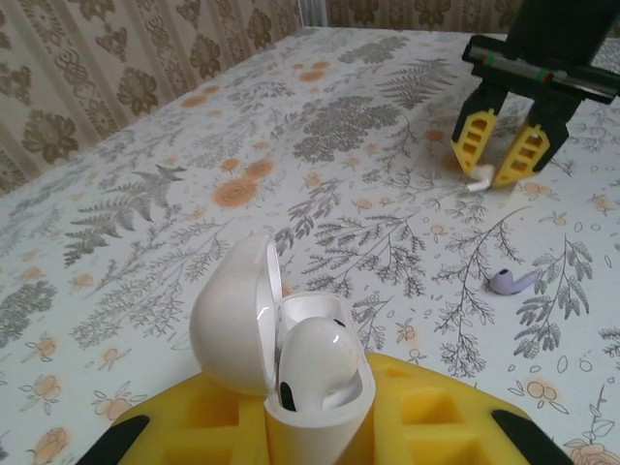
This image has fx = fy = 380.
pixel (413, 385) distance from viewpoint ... 0.071 m.
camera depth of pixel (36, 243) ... 0.365 m.
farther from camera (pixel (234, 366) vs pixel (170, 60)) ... Pixel (170, 60).
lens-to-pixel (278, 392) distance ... 0.068 m.
